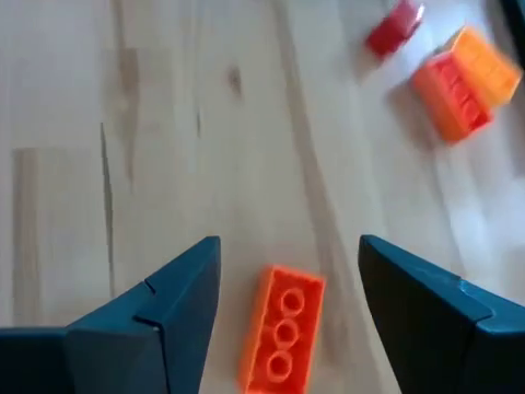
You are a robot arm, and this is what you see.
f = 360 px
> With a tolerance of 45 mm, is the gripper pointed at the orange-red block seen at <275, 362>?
No
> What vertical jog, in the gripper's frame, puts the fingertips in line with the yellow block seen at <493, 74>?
Up by 46 mm
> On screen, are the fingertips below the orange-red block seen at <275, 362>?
No
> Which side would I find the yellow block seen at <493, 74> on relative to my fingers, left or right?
Right
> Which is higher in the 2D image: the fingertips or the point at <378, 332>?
The fingertips
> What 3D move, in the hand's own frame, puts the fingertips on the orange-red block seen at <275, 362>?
Left by 5 mm / down by 86 mm / forward by 42 mm
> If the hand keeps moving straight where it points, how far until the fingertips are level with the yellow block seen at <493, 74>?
205 mm
